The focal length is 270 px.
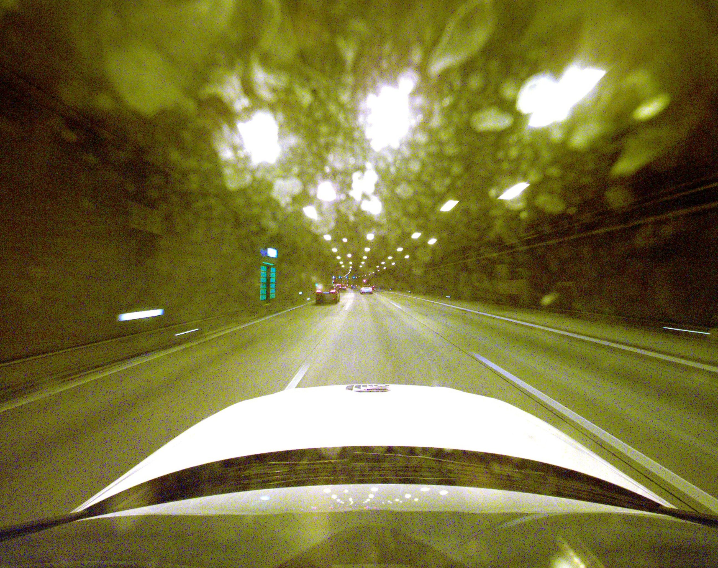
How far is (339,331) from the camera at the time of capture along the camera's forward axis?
8.85m

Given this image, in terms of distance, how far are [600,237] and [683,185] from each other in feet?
12.1

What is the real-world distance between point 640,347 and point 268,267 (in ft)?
58.8

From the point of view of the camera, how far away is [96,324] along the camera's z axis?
6349 mm

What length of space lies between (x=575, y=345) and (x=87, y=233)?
11.6 m

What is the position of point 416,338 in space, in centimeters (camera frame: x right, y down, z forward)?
(148, 155, 758)

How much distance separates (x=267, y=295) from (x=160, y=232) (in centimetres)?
1034

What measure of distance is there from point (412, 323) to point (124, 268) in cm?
894

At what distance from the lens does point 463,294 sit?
1020 inches

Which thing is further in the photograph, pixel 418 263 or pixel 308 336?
pixel 418 263

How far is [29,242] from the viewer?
5042 millimetres

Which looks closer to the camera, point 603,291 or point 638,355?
point 638,355

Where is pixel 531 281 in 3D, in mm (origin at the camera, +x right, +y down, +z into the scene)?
(9785, -56, 15687)

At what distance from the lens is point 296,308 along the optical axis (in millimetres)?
17701

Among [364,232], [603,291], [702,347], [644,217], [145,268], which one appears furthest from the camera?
[364,232]

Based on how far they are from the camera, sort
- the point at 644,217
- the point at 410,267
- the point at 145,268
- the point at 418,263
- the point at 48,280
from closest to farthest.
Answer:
the point at 48,280 < the point at 145,268 < the point at 644,217 < the point at 418,263 < the point at 410,267

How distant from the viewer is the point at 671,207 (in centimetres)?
861

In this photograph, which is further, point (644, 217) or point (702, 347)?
point (644, 217)

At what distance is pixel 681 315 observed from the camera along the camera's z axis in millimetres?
8246

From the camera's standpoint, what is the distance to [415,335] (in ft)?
26.2

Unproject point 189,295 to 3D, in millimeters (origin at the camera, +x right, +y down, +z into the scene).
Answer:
(-6308, 457, 9728)

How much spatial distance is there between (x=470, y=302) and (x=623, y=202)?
11.7 meters

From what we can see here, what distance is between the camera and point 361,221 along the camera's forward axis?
15353 millimetres
